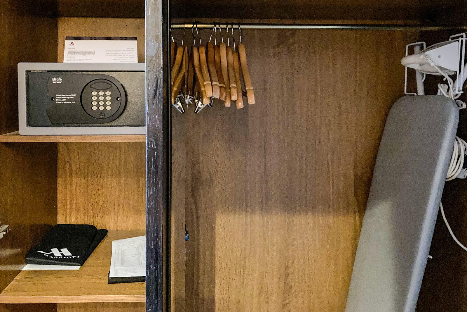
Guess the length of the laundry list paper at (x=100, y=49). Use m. It's about 0.21 meters long.
